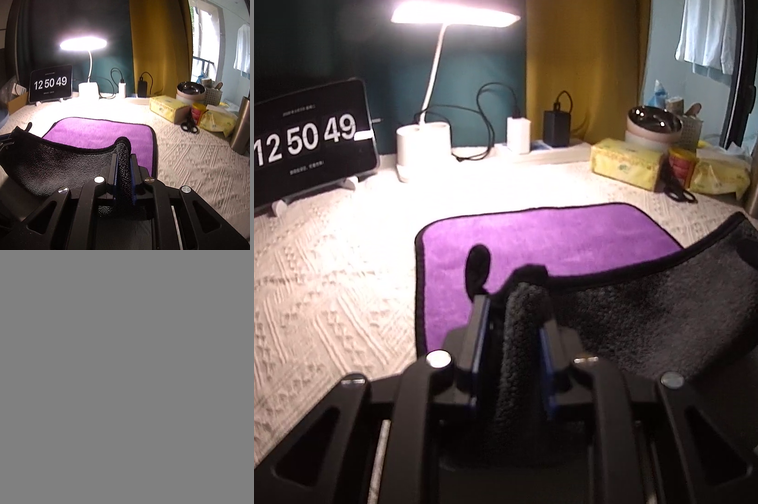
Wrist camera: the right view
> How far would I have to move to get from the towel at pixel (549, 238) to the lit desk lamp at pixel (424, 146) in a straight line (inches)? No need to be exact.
11 in.
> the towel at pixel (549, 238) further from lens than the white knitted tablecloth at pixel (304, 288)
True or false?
True.
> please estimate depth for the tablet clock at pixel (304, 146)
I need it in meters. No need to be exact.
0.35 m.
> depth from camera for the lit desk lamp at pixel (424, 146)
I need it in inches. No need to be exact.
17 in.
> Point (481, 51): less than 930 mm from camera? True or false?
True.
